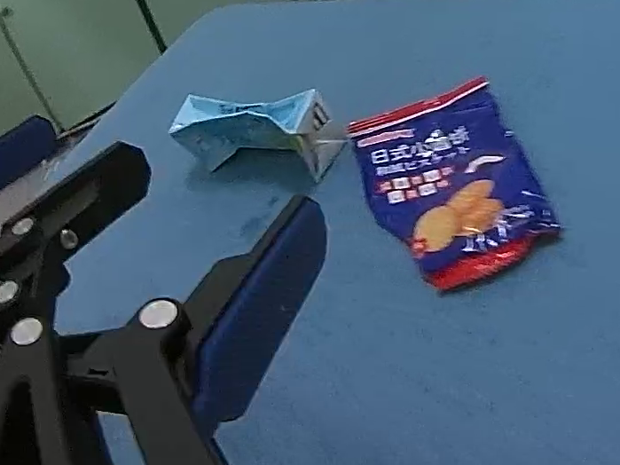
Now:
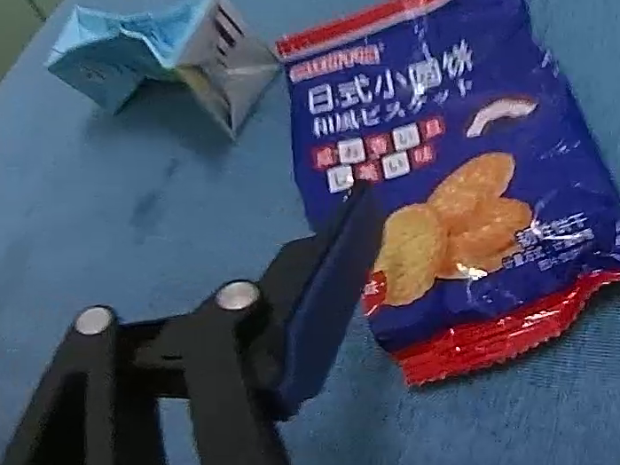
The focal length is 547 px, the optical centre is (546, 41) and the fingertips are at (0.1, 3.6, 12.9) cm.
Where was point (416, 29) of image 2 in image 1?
[433, 119]
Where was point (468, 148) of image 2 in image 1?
[467, 178]
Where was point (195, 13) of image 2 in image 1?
[301, 104]
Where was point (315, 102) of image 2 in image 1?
[376, 158]
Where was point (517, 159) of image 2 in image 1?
[494, 181]
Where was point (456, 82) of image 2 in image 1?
[458, 147]
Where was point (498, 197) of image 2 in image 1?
[484, 199]
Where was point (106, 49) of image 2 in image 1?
[225, 124]
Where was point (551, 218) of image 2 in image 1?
[512, 206]
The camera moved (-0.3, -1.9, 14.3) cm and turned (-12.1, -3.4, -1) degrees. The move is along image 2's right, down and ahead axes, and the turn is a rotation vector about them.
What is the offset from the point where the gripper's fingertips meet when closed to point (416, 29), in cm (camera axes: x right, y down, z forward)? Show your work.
In image 1: (433, 119)
Lens distortion: small
Corrected for the turn = (433, 119) rotated by (12.1, 3.4, 1) degrees = (467, 1)
Disparity in x = 467 − 416 = 51 px
Pixels from centre = 467 − 546 = -79 px
Depth = (focal length × move right − pixels from centre × move ahead) ÷ disparity = (547 × (-0.3) − (-79) × 14.3) ÷ 51 = (-164.1 − (-1129.7)) ÷ 51 = 965.6 ÷ 51 = 18.9 cm
Right of the camera = (x − centre x) × depth ÷ focal length = (416 − 546) × 18.9 ÷ 547 = -4.5 cm
Down from the camera = (y − centre y) × depth ÷ focal length = (29 − 41) × 18.9 ÷ 547 = -0.4 cm
From the fingertips = (right, down, depth) − fingertips = (-4.5, -0.4, 18.9) − (0.1, 3.6, 12.9) = (-4.6, -4.0, 6.0) cm
If I closed now, would that point be between the fingertips? no
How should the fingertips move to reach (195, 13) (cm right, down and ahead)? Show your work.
In image 1: (301, 104)
Lens distortion: too large to triangulate
Estimated depth ≈ 16.1 cm
Right of the camera ≈ -12.1 cm
Down from the camera ≈ -0.9 cm
From the fingertips = (right, down, depth) − fingertips = (-12.1, -0.9, 16.1) − (0.1, 3.6, 12.9) = (-12.2, -4.5, 3.2) cm
If I closed now, would that point be between the fingertips? no
